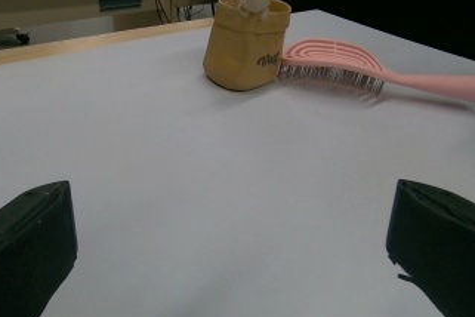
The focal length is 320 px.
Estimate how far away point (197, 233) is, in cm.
19.0
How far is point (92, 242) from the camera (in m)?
0.179
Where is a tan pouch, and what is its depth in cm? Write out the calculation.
Location: (246, 42)
Opposite edges: (210, 33), (280, 50)
Apparent span = √((280 − 210)² + (50 − 33)²) = 72 px
Physical span ≈ 7.3 cm
Distance = focal length × physical span / apparent span = 320 × 7.3 / 72 = 32.4 cm
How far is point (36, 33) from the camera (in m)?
1.915
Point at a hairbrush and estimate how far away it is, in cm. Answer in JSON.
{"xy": [329, 62], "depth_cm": 33.6}
